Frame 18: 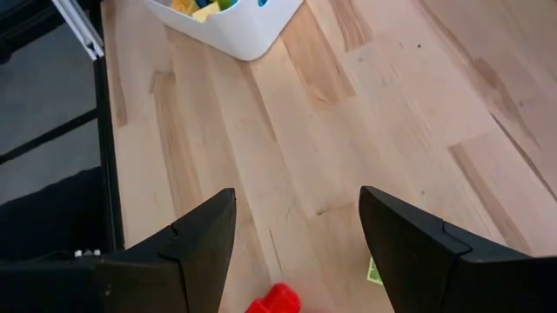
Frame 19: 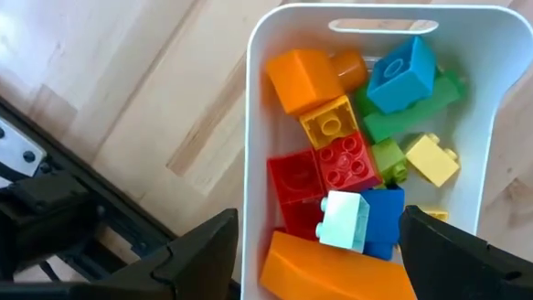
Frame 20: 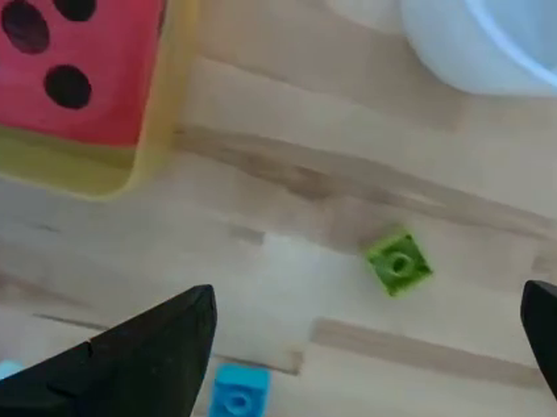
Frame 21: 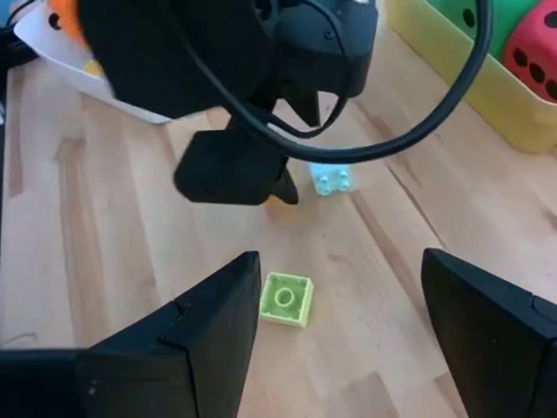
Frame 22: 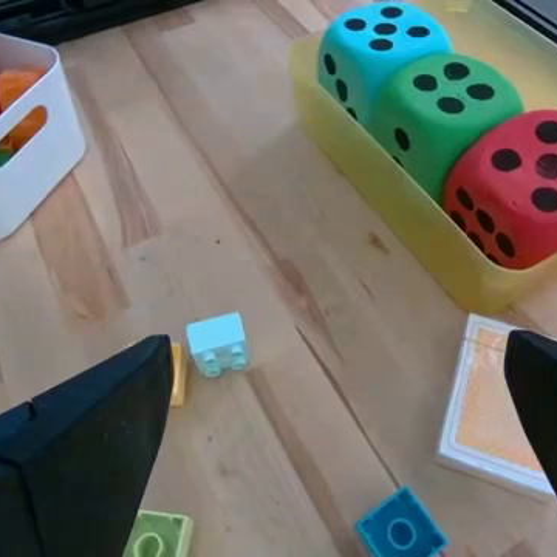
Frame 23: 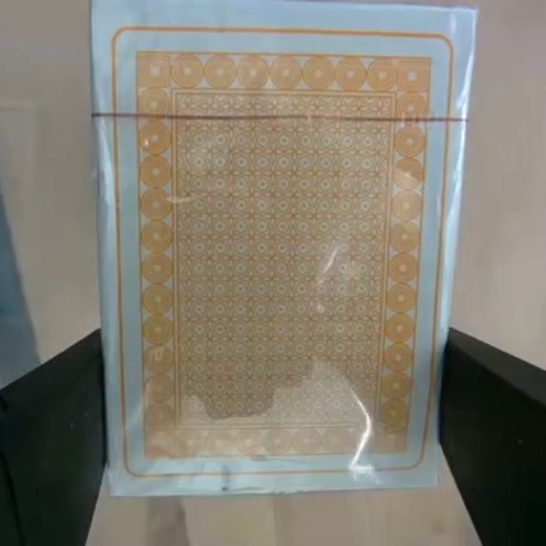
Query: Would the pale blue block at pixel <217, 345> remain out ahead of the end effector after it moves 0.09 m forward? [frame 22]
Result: yes
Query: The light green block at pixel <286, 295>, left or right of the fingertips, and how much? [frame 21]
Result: The lateral shift required before the jaws line up with the light green block at pixel <286, 295> is 0.030 m to the left.
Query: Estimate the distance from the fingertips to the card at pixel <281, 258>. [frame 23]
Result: The card at pixel <281, 258> is located 0.029 m from the end effector's fingertips.
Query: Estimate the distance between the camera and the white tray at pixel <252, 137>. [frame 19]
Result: The scene depth at the white tray at pixel <252, 137> is 0.163 m.
